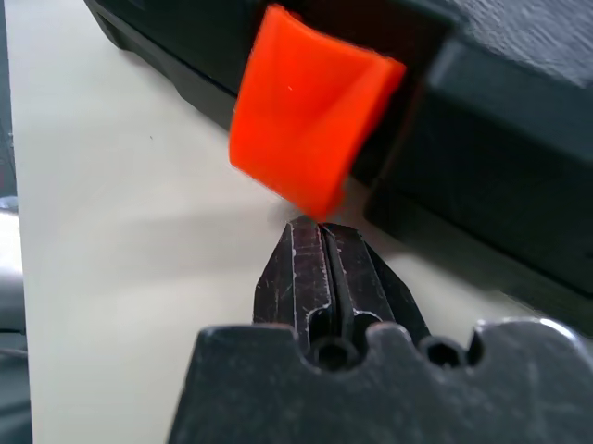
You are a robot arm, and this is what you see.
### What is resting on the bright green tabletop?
The tabletop is off-white, not bright green, and a black object with a bright orange part rests on it.

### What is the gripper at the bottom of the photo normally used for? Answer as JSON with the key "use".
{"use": "grasping and holding objects"}

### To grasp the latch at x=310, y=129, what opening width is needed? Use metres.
0.029

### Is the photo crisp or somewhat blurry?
Somewhat blurry

